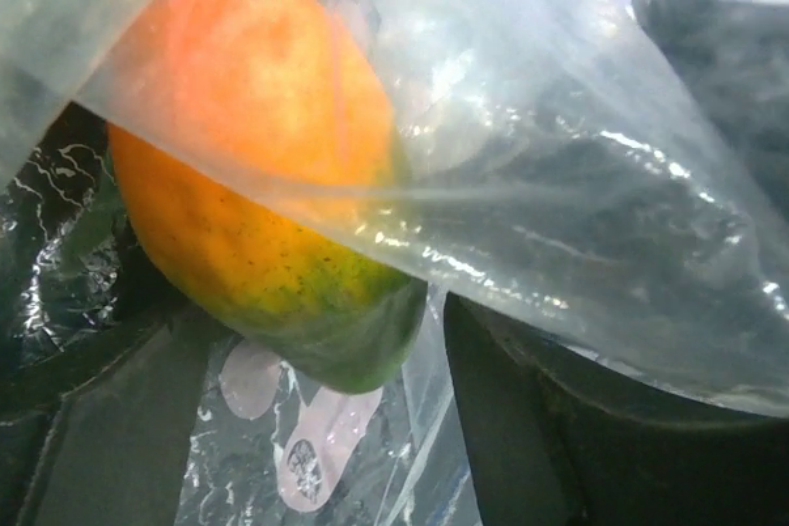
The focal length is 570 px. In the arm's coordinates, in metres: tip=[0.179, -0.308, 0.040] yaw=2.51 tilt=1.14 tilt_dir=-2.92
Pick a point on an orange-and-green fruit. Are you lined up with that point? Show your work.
Orange-and-green fruit: pixel (245, 80)
Spot straight below the gripper: (324, 297)
Gap right in the picture ≈ -0.044 m
Gap up in the picture ≈ 0.051 m
Picture right, in the arm's axes = (cos(yaw), sin(yaw)) = (cos(2.51), sin(2.51)) = (-0.807, 0.590)
Picture up, in the arm's axes = (-sin(yaw), cos(yaw)) = (-0.590, -0.807)
Move = gap right × picture right + gap up × picture up = -0.044 × (-0.807, 0.590) + 0.051 × (-0.590, -0.807) = (0.005, -0.067) m
New position = tip + move = (0.179, -0.308) + (0.005, -0.067) = (0.184, -0.375) m
Length of the move = √(0.005² + (-0.067)²) = 0.067 m
Lined up (within 0.02 m)? 0.067 ≥ 0.02, so no
